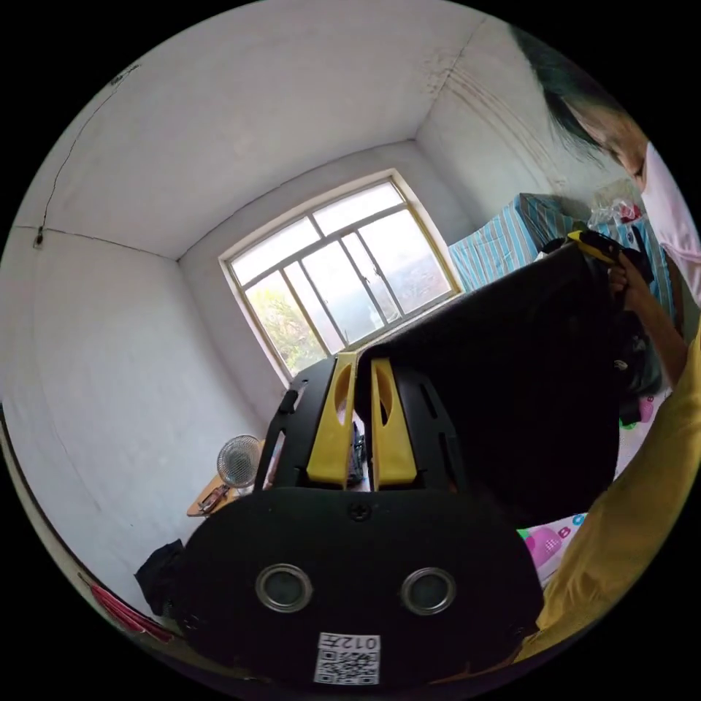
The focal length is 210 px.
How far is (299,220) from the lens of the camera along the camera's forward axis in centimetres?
201.5

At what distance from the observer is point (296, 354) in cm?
243.6

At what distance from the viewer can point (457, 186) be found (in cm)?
176.9

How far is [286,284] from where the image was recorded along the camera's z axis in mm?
2216

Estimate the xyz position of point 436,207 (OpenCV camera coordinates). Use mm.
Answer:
(951, -1715, 1869)

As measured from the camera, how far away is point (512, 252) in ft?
3.658

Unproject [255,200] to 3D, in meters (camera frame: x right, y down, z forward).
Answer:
(-1.096, -1.770, 1.759)

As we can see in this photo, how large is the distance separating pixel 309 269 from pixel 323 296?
1.164ft

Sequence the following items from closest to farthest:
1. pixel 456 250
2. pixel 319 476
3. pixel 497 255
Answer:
pixel 319 476
pixel 497 255
pixel 456 250

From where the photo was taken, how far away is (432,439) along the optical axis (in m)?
0.073

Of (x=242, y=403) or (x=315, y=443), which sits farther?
(x=242, y=403)

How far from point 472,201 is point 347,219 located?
61.25 inches

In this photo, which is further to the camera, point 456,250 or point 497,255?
point 456,250

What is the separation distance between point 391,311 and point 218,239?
7.324 feet

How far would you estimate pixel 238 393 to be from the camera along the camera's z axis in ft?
7.423

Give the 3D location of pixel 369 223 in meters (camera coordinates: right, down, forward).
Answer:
(0.195, -1.579, 2.110)

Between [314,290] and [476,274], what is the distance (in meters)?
1.744

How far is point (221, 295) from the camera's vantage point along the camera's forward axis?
2.009 meters

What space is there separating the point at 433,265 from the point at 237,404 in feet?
9.531

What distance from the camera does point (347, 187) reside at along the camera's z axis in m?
1.864

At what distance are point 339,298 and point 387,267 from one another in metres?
0.676

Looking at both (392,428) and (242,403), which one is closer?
(392,428)

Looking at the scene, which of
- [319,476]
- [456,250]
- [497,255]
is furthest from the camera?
[456,250]
